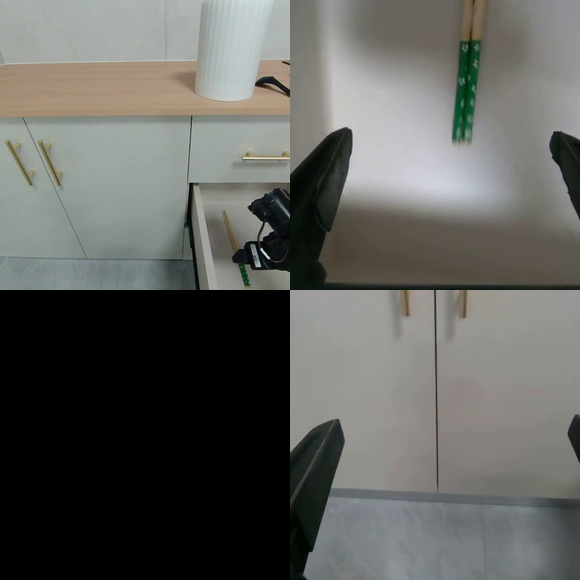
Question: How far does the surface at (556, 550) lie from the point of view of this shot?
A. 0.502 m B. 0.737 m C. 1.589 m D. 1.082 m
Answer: B

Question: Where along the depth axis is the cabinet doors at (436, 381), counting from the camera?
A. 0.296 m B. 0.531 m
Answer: B

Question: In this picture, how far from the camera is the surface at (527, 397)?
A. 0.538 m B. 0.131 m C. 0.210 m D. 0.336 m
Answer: A

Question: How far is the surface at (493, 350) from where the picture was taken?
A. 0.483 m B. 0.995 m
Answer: A

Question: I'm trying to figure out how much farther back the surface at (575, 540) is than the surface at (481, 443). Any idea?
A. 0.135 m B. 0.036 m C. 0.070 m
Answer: A

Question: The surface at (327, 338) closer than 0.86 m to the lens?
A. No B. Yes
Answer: B

